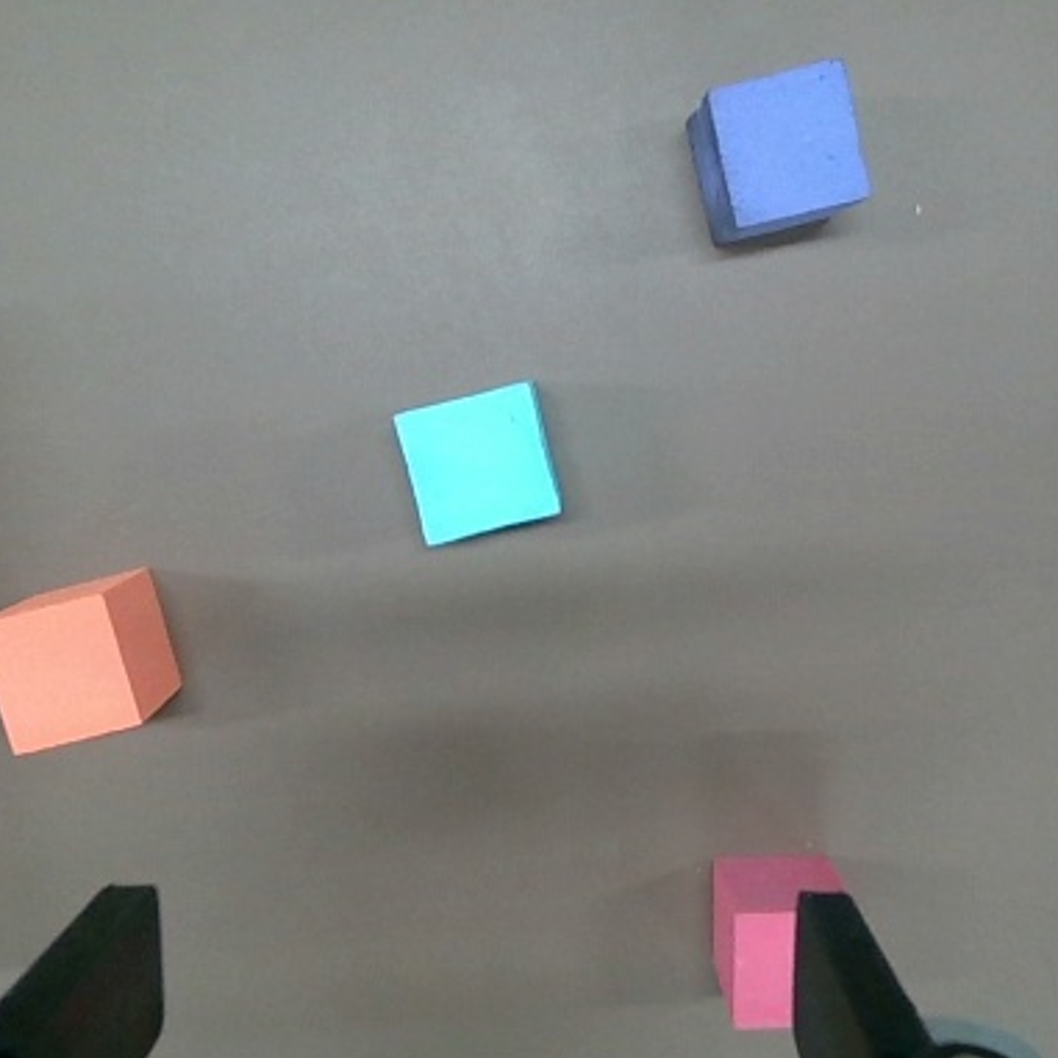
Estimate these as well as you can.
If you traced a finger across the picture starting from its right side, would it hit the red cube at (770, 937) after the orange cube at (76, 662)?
No
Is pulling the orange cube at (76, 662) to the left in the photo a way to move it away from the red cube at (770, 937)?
Yes
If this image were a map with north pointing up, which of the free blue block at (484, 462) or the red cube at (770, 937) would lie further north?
The free blue block
